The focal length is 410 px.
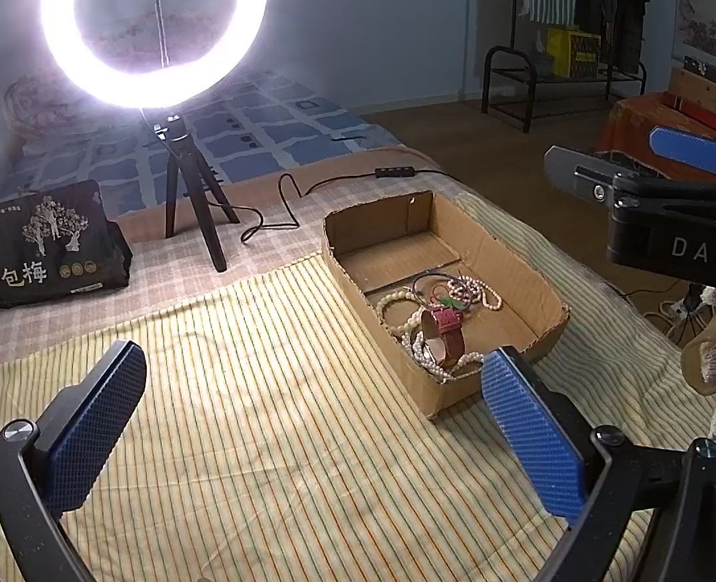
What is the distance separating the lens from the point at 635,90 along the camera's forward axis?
240.7 centimetres

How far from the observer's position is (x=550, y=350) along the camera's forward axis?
400 mm

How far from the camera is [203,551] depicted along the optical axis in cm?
25.4

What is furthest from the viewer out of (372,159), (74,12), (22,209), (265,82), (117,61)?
(265,82)

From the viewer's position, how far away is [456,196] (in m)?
0.641

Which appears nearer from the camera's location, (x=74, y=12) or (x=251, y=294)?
(x=74, y=12)

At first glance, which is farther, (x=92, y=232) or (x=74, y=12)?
(x=92, y=232)

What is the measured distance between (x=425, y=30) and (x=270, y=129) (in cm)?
140.7

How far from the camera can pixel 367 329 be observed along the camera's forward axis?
1.406 ft

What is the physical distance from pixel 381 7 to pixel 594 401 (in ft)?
6.380

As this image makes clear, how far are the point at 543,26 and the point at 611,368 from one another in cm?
245.8

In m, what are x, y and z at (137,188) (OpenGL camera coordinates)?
(-0.435, 0.195, -0.706)

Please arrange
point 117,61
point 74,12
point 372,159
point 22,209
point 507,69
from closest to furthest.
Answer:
point 74,12, point 117,61, point 22,209, point 372,159, point 507,69

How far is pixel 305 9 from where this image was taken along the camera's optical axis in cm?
148.0

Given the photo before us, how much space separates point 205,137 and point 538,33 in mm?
2232

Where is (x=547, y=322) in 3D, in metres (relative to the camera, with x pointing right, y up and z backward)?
(0.200, -0.038, -0.398)

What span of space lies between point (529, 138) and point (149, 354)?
186.8 centimetres

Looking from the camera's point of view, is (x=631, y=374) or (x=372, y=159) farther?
(x=372, y=159)

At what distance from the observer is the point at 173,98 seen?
39.6 centimetres

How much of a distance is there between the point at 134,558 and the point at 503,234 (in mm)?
573

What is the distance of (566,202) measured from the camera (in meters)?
1.313

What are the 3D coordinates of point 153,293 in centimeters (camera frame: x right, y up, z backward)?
(-25.5, -0.9, -46.8)

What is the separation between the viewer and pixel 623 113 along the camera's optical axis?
132.0 cm
